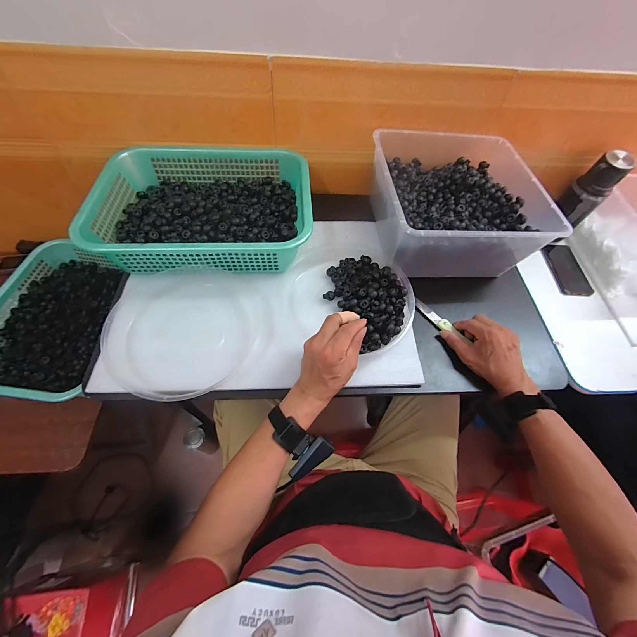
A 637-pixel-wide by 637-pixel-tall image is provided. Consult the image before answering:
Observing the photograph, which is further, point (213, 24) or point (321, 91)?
point (321, 91)

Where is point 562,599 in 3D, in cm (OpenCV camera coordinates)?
(42.4, 48.8, 50.1)

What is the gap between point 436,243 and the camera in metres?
0.485

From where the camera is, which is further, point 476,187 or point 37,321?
point 37,321

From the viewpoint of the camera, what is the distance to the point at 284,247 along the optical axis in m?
0.468

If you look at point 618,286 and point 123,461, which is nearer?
point 618,286

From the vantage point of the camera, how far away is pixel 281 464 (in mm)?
389

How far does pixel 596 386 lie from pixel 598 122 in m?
0.566

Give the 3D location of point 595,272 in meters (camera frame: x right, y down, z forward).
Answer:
(0.731, -0.120, 0.762)

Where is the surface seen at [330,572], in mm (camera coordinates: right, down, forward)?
(10, 215, 244)

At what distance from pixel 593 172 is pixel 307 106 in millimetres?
666

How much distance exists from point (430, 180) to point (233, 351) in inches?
20.66

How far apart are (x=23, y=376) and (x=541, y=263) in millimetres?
1270

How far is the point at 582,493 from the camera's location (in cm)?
35.2

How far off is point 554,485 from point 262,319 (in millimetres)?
484

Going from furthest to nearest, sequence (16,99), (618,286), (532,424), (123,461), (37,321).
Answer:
(123,461) > (618,286) > (37,321) > (16,99) > (532,424)

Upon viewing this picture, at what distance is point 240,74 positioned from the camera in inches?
20.06

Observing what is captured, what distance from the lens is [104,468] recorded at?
1002mm

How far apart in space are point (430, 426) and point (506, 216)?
44.3cm

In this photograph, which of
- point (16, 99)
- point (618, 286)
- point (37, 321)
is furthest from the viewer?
point (618, 286)

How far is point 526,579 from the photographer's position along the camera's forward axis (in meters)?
0.538

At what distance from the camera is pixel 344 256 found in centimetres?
60.5

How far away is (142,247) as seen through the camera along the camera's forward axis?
1.517 feet
